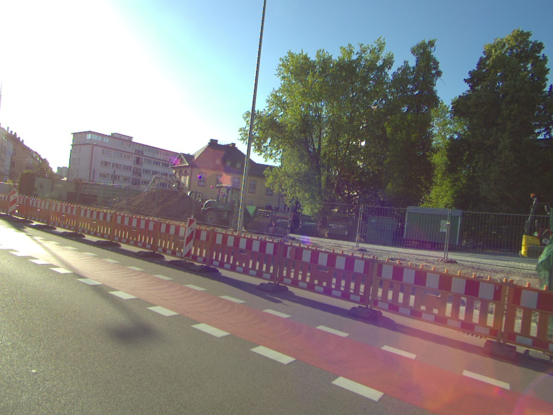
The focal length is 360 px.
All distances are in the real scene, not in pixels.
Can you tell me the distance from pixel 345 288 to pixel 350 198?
42.4 meters

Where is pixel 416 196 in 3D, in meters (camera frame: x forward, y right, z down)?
(31.95, 11.89, -0.88)

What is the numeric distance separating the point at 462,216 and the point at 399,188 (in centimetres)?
533

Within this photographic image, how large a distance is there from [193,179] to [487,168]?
174ft

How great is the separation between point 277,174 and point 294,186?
2.46m

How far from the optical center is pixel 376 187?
45719 millimetres

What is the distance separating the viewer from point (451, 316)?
25.7 ft

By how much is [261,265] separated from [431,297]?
4778 mm

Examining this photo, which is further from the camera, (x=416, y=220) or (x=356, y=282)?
(x=416, y=220)

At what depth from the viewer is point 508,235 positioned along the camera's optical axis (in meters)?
28.5

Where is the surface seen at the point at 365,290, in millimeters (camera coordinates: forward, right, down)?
(9423, 2251, 2040)

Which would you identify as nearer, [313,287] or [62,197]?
[313,287]

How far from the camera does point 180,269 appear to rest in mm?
9246

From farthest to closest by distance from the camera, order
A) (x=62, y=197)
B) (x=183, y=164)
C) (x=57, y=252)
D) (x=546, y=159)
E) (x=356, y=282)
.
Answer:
(x=183, y=164)
(x=62, y=197)
(x=546, y=159)
(x=356, y=282)
(x=57, y=252)

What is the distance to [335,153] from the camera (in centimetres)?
5205

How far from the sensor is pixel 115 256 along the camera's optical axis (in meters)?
9.80

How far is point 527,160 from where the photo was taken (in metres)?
26.4

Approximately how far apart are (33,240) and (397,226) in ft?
86.0

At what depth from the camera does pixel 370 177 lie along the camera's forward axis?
4505 centimetres

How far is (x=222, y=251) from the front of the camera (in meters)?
13.3

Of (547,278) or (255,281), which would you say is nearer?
(255,281)

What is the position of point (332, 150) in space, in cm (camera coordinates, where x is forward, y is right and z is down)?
(4271, 645, -630)

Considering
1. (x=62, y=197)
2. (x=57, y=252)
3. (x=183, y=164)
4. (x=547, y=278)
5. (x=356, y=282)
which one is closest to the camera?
(x=57, y=252)
